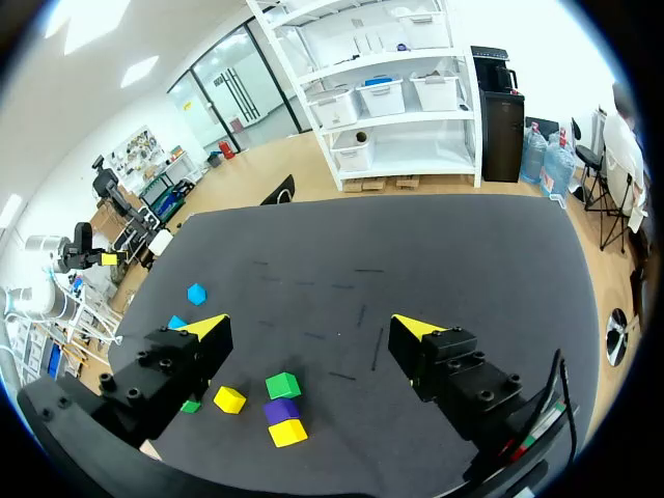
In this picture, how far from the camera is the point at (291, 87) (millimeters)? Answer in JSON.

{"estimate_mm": 2774}

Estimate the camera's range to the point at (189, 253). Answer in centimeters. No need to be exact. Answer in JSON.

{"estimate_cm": 58}

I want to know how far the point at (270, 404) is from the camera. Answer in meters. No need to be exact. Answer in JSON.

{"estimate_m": 0.21}

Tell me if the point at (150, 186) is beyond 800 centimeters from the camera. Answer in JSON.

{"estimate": false}

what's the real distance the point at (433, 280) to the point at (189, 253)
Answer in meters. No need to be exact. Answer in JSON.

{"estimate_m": 0.63}

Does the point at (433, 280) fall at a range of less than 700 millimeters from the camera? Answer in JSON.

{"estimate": true}

